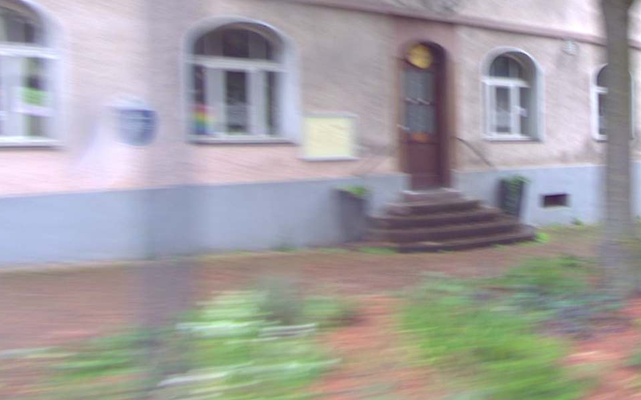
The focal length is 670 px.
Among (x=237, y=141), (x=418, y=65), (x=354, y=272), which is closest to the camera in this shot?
(x=354, y=272)

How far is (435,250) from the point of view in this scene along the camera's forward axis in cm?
964

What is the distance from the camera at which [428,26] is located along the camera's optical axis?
37.0 ft

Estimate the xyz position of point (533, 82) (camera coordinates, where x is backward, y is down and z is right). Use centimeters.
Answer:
(-1293, -229, 430)

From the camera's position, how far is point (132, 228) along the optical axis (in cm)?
898

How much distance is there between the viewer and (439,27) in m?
11.4

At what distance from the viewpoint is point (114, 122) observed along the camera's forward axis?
8.89 m

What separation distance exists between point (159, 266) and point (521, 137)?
7.63 m

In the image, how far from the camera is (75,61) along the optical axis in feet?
28.3

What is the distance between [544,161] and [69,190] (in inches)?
338

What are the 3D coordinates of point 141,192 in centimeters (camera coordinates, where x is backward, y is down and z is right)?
(-901, -10, -224)

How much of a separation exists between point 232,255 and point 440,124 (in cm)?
469

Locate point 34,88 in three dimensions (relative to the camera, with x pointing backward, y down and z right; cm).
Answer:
(-875, -133, -344)

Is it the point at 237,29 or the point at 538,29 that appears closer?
the point at 237,29

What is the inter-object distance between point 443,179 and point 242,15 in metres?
4.56

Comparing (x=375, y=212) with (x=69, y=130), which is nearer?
(x=69, y=130)

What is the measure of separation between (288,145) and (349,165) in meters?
1.10

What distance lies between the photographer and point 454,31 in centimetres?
1156

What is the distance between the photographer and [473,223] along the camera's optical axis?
10.5 m

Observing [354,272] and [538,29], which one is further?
[538,29]

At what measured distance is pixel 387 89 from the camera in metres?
10.9

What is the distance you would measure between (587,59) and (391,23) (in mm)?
5048

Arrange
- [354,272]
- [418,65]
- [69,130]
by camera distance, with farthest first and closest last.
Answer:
1. [418,65]
2. [69,130]
3. [354,272]
